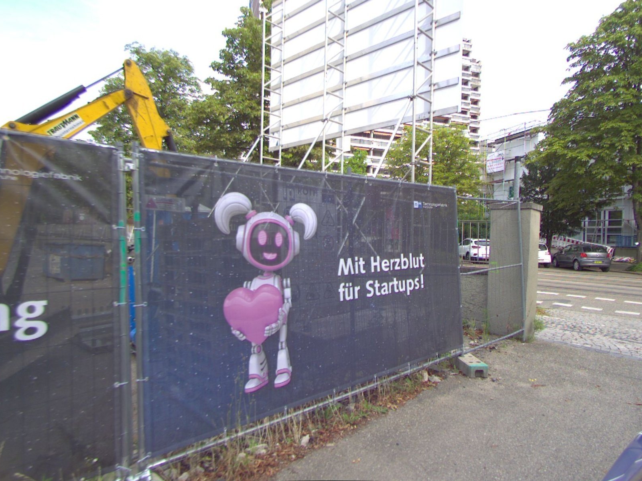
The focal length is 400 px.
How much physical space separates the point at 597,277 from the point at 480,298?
536 inches

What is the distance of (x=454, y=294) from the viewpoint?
652cm

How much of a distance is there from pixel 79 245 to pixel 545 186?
30.1m

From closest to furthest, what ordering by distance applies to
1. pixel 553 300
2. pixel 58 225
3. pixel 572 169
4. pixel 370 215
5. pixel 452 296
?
pixel 58 225, pixel 370 215, pixel 452 296, pixel 553 300, pixel 572 169

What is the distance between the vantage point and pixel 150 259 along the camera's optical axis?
240 cm

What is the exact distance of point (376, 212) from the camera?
12.0ft

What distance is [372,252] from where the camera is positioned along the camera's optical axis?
11.8 feet

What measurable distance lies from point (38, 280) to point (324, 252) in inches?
76.1

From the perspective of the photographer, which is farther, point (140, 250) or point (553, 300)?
point (553, 300)

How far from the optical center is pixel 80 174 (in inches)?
86.4

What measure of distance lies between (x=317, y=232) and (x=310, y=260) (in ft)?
0.76

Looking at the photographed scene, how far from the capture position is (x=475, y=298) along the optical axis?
6.33 meters

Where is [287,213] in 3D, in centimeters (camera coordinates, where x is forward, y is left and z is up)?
(308, 25, 20)

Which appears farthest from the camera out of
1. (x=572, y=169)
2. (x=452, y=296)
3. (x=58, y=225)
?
(x=572, y=169)

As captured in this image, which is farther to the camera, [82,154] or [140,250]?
[140,250]

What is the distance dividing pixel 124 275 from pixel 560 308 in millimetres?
10326

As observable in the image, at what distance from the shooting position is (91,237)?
2192 mm

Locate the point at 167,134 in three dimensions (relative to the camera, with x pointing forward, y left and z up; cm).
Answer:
(517, 198, 132)

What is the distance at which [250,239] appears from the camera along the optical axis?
2.83 m

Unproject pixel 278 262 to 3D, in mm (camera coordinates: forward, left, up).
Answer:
(2974, 314, -158)

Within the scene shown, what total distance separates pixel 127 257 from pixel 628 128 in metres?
22.6

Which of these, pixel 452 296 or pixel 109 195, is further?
pixel 452 296

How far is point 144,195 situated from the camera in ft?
7.81
